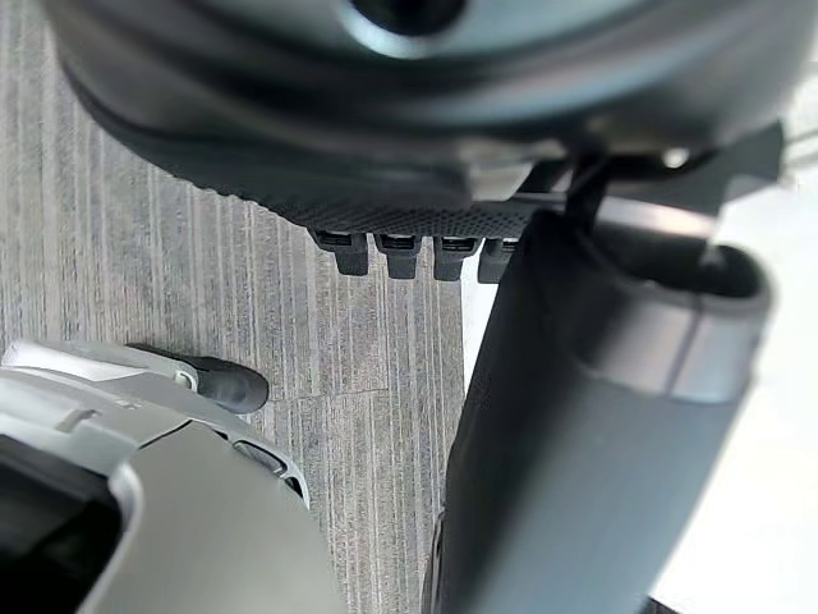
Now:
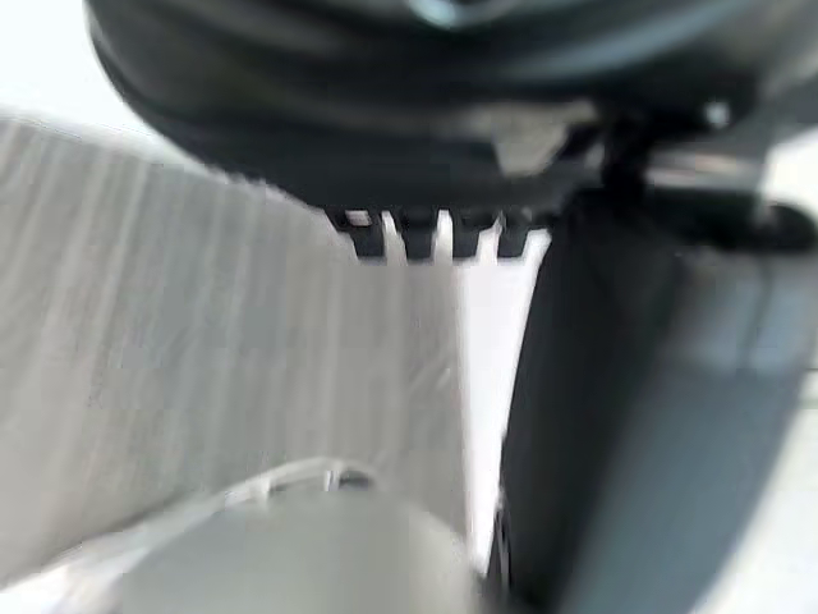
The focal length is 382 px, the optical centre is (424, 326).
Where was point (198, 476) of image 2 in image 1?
[199, 291]
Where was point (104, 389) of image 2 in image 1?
[79, 210]
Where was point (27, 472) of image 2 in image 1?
[34, 294]
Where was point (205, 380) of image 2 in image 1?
[178, 196]
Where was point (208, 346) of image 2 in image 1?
hidden
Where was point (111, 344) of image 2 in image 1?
[71, 163]
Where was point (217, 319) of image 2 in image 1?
hidden
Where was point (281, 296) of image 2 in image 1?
hidden
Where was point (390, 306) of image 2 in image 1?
hidden
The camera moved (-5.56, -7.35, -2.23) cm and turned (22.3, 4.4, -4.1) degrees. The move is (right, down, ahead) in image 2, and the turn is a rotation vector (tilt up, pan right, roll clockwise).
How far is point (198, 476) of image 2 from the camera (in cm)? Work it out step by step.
Same point in image 1: (199, 291)
Lens distortion: small
Without the rotation = (199, 291) rotated by (-22.3, -4.4, 4.1) degrees = (147, 426)
Shift in x = 147 - 198 = -51 px
Pixels from centre = 147 - 424 = -277 px
Depth = (focal length * move right - pixels from centre * move ahead) / shift = (382 * (-5.56) - (-277) * (-2.23)) / (-51) = (-2123.92 - 617.71) / (-51) = -2741.63 / (-51) = 53.8 cm
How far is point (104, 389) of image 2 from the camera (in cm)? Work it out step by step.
Same point in image 1: (79, 210)
Lens distortion: small
Without the rotation = (79, 210) rotated by (-22.3, -4.4, 4.1) degrees = (47, 334)
Shift in x = 47 - 104 = -57 px
Pixels from centre = 47 - 424 = -377 px
Depth = (focal length * move right - pixels from centre * move ahead) / shift = (382 * (-5.56) - (-377) * (-2.23)) / (-57) = (-2123.92 - 840.71) / (-57) = -2964.63 / (-57) = 52.0 cm
